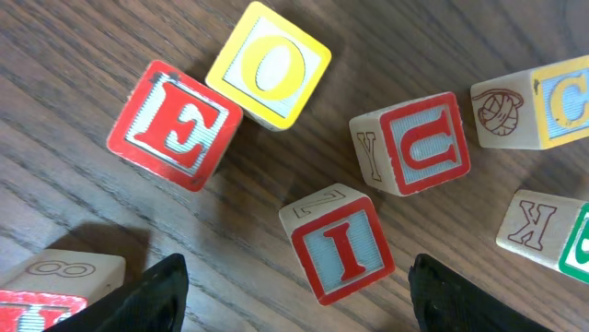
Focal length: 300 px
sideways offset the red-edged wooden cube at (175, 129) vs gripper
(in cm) left by 3.5 cm
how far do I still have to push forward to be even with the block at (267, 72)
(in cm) about 2.4 cm
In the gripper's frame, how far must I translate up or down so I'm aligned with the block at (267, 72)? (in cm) up by 5.8 cm
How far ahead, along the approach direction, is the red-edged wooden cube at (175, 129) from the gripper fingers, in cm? about 1.3 cm
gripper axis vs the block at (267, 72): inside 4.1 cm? no
